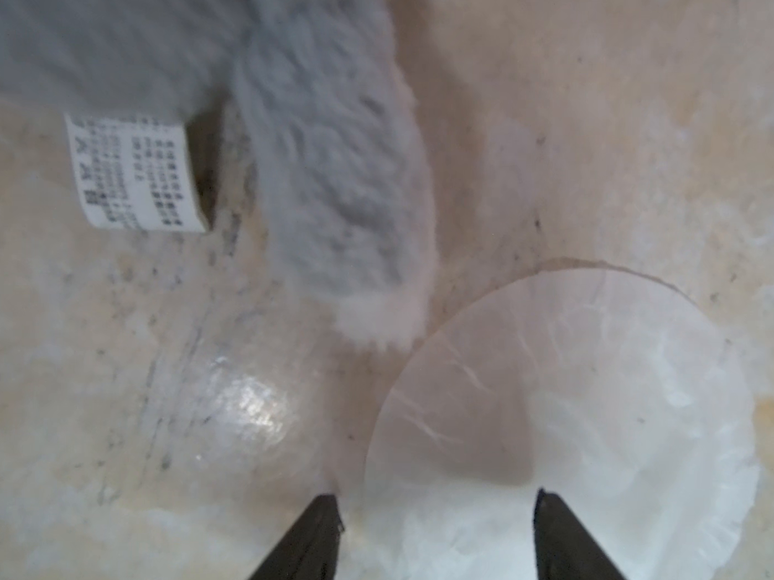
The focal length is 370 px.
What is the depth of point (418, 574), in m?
0.107
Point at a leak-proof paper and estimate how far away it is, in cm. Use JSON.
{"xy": [565, 400], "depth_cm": 10.4}
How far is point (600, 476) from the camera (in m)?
0.109
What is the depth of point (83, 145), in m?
0.077
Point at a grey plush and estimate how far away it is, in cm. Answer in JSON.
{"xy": [334, 176], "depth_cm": 5.4}
